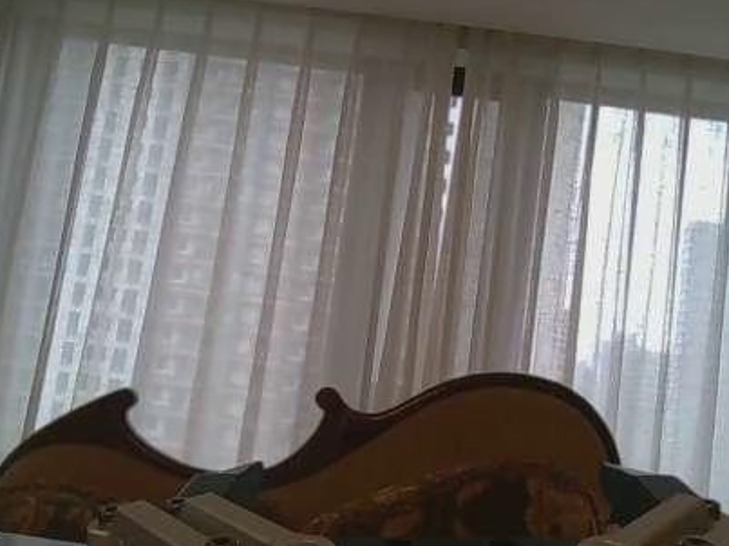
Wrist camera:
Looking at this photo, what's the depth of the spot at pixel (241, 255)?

About 2.62m.

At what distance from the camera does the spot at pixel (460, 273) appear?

Around 2.59m.

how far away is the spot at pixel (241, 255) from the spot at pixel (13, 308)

0.85m

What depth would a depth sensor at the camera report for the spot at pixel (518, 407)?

Looks like 1.84m.

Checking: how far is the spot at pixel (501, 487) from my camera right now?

Approximately 1.59m.

